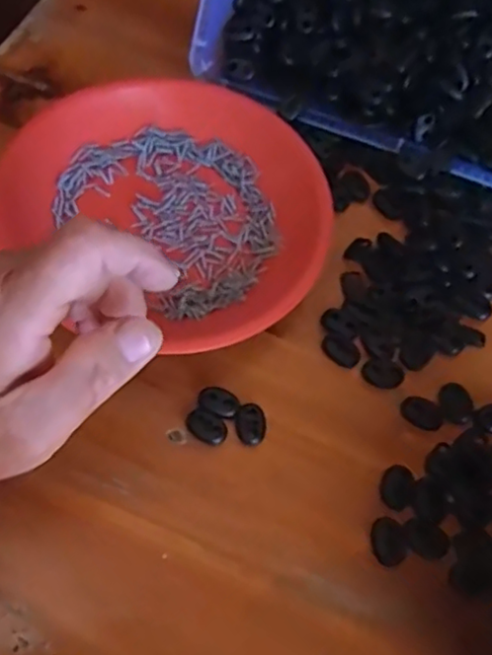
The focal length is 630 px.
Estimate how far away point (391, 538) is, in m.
0.302
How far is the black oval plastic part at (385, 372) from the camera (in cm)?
34.8
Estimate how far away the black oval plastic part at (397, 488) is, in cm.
32.0
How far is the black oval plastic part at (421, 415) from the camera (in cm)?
33.8
